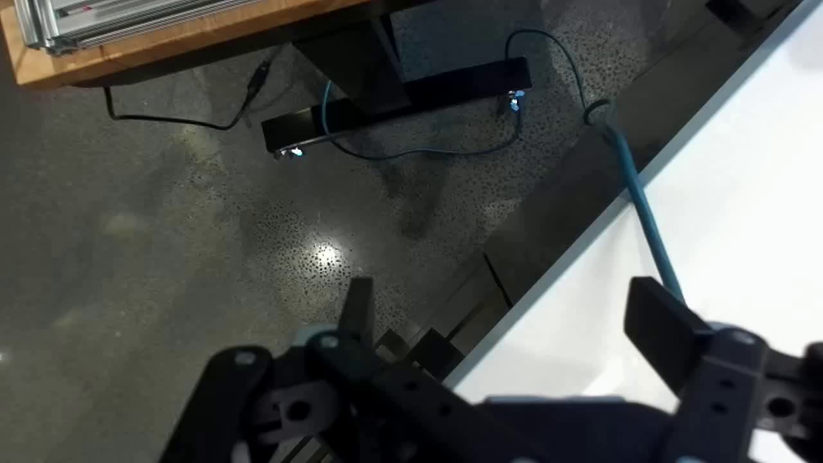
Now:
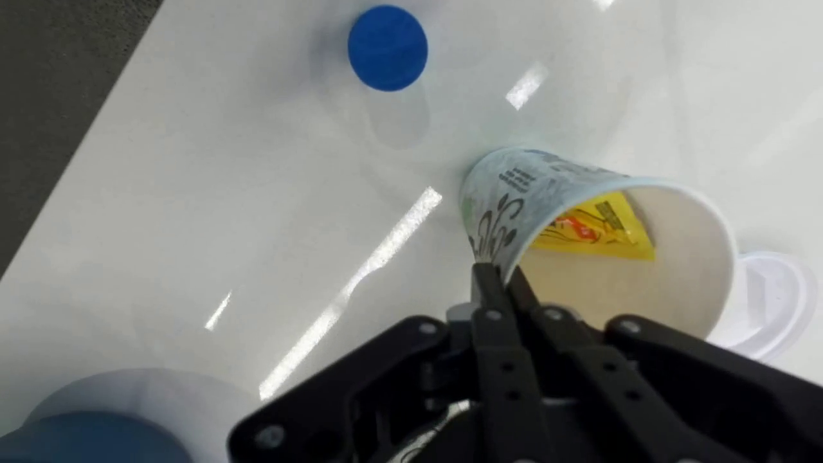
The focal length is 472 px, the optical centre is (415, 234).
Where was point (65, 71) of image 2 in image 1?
[240, 313]
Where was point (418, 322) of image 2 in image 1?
on the gripper
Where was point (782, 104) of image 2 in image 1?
out of view
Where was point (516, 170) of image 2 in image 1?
out of view
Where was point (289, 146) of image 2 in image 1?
out of view
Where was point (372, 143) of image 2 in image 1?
out of view
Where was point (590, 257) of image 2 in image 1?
out of view
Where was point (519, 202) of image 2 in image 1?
out of view
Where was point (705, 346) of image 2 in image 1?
on the gripper
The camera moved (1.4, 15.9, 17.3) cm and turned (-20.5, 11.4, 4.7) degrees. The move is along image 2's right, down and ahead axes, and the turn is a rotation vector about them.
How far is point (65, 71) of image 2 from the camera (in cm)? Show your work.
In image 1: (240, 313)
Lens distortion: small
Corrected for the turn = (240, 313) rotated by (20.5, -11.4, -4.7) degrees = (123, 161)
Disparity in y = 161 - 71 = 90 px
Pixels from centre = 161 - 234 = -73 px
Depth = (focal length * move down - pixels from centre * move ahead) / disparity = (472 * 15.9 - (-73) * 17.3) / 90 = (7504.8 - (-1262.9)) / 90 = 8767.7 / 90 = 97.4 cm
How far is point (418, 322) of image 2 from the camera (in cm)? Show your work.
In image 1: it moves with the camera, so can't triangulate
Depth: about 12.1 cm
